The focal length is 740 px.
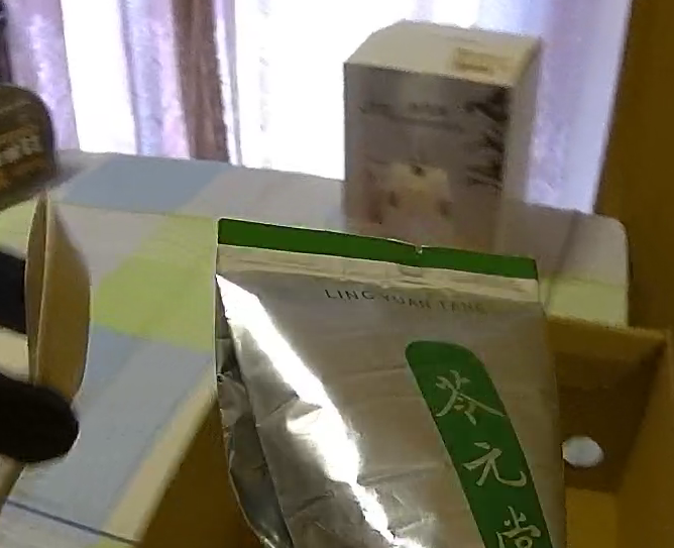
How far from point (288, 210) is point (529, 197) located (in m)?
0.227

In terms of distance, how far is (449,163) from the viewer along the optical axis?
56.9 centimetres

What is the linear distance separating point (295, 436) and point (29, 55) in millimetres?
1905

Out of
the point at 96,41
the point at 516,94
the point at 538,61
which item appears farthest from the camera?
the point at 96,41

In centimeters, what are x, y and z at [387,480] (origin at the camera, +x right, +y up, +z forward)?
(0.8, -3.1, 11.3)

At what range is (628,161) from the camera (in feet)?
2.206

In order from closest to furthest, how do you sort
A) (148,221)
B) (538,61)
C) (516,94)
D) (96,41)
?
(516,94) < (538,61) < (148,221) < (96,41)

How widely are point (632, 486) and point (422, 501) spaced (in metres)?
0.337

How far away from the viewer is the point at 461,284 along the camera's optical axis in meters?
0.142

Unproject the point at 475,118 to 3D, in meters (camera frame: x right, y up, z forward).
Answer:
(0.099, 0.115, 0.540)

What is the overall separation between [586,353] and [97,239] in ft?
1.599

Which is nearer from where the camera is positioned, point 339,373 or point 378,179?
point 339,373

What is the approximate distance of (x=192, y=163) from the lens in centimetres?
82.1

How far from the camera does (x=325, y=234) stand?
0.147 meters

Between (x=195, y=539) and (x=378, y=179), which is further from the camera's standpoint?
(x=378, y=179)

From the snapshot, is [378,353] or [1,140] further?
[1,140]

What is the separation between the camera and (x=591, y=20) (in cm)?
135.6

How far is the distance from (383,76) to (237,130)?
1189 mm

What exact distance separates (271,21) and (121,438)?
1.238m

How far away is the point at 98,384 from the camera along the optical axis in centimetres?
53.8

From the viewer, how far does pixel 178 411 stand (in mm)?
513

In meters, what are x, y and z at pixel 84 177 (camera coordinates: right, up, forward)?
(-0.281, 0.113, 0.812)

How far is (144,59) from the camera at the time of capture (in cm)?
166.3
